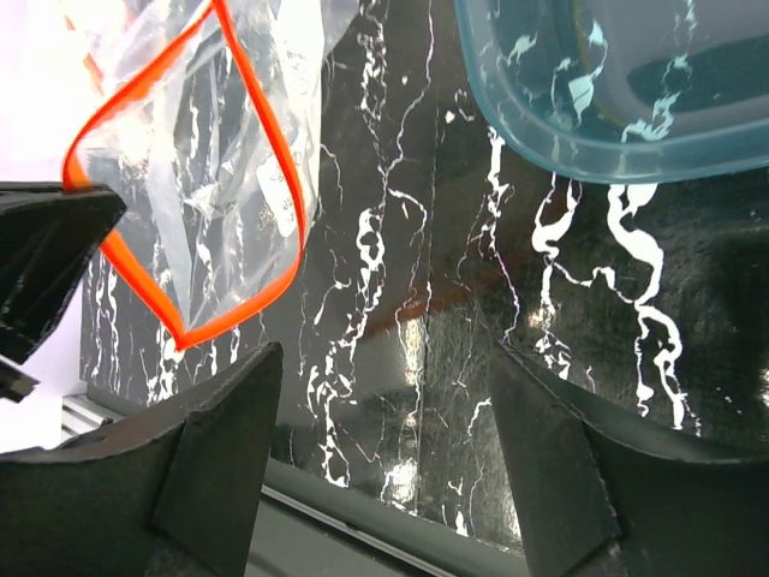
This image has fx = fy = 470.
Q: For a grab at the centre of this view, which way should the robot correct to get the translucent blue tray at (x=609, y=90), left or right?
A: right
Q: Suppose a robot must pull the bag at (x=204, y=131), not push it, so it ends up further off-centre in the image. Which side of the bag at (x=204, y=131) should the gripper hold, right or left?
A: left
